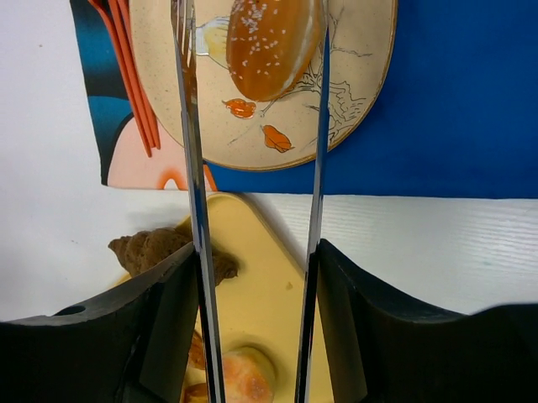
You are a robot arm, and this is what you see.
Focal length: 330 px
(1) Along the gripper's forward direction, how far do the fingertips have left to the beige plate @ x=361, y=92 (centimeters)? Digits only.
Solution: 9.9
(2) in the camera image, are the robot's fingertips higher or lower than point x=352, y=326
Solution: Higher.
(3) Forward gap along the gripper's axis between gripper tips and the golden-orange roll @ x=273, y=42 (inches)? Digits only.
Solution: 4.3
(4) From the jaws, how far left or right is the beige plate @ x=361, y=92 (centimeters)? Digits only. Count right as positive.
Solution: +6.1
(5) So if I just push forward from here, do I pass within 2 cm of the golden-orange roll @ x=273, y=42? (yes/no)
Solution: No.
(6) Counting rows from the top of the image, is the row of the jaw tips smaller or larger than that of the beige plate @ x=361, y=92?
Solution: Larger.
